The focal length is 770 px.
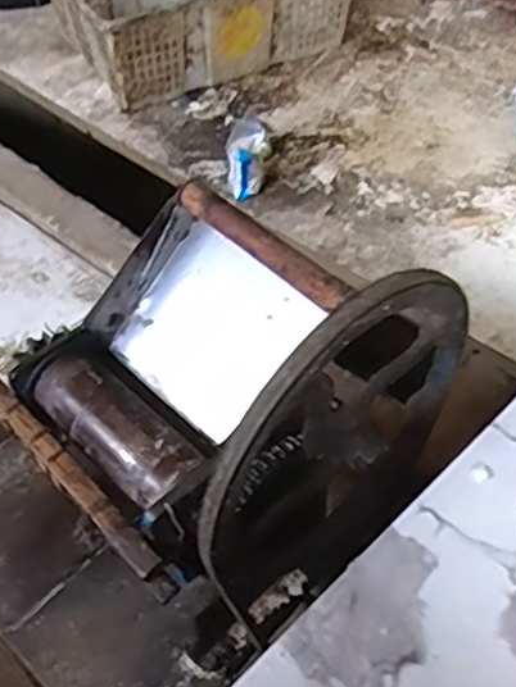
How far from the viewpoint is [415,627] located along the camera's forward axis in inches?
17.83

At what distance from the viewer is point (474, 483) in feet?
1.690

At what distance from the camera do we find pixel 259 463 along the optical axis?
1.690ft

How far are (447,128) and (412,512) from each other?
82.9 centimetres

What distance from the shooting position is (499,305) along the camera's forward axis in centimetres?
92.2

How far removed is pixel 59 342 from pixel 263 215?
0.520 metres

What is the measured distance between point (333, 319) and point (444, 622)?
7.46 inches

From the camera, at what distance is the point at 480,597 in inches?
18.24

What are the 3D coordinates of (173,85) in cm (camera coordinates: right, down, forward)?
(-13.7, -42.2, 123.7)

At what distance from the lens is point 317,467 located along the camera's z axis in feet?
1.761

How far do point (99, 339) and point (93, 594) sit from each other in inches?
10.11

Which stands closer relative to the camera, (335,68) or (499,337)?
(499,337)

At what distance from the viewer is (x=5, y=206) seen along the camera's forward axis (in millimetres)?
1139

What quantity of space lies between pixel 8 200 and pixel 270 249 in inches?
29.15

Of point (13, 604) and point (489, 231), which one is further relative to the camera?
point (489, 231)

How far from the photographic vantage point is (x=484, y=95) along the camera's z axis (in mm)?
1231

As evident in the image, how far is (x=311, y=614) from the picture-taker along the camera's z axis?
1.511 ft

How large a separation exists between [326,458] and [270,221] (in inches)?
22.29

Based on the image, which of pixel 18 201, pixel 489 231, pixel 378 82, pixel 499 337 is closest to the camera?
pixel 499 337

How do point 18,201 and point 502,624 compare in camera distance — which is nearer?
point 502,624

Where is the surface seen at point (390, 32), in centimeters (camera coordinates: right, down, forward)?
(24.1, -56.5, 137.7)

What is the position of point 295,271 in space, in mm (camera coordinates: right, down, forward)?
(26, -50, 521)

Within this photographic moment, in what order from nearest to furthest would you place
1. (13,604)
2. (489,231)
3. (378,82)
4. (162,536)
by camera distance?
(162,536) < (13,604) < (489,231) < (378,82)
